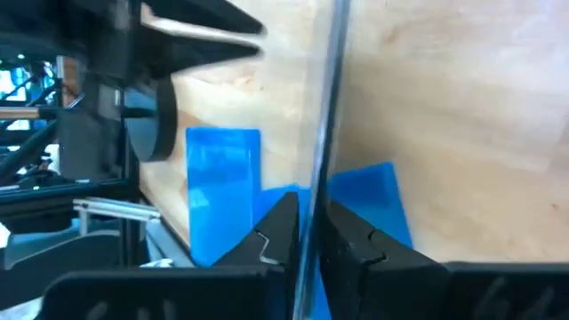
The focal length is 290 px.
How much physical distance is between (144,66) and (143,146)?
0.310m

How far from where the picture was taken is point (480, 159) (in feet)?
0.450

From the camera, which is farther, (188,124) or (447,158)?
(188,124)

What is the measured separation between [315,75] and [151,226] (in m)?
0.439

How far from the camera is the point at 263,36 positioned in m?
0.248

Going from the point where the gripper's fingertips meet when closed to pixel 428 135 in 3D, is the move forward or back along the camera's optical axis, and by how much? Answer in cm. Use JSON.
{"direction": "forward", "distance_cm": 4.4}

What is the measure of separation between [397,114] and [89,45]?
0.168 meters

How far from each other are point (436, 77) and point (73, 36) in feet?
0.605

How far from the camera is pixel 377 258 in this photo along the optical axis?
0.202ft

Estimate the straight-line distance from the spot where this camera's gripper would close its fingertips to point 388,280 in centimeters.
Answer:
5.7

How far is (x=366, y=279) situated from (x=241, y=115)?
23.9cm

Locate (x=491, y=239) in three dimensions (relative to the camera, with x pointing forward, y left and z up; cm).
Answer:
(13.7, -9.9, -3.8)

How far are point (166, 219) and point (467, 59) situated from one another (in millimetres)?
452

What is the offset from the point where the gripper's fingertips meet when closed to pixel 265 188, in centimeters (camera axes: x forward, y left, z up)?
(15.7, 2.7, -0.7)

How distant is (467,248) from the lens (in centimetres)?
14.5

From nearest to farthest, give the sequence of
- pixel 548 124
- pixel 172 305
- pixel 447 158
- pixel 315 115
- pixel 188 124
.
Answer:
pixel 172 305 < pixel 548 124 < pixel 447 158 < pixel 315 115 < pixel 188 124

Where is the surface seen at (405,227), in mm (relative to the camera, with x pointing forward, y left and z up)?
(165, -70, -38)

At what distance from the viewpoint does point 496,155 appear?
0.132 m

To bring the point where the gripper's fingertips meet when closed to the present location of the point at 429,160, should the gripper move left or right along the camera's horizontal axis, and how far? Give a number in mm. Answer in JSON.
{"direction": "right", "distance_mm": 68}

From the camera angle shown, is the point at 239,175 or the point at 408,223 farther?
the point at 239,175

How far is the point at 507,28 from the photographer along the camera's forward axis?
0.125 metres

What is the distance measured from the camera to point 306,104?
8.61 inches

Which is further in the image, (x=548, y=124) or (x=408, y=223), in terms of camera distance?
(x=408, y=223)

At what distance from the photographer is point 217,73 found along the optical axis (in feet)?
1.010

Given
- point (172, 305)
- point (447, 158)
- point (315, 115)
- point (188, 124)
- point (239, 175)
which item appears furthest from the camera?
point (188, 124)

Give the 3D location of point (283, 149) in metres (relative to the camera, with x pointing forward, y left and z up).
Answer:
(0.243, 0.000, 0.009)

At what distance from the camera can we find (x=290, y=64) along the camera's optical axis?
0.227 meters
